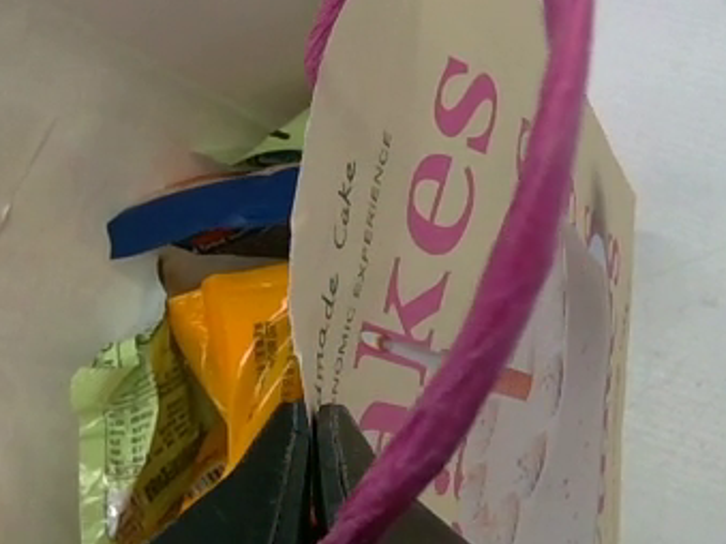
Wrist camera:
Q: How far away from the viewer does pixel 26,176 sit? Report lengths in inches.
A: 10.0 inches
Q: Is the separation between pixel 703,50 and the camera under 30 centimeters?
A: No
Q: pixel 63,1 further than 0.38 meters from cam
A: No
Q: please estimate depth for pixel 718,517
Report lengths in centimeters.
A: 38.1 centimeters
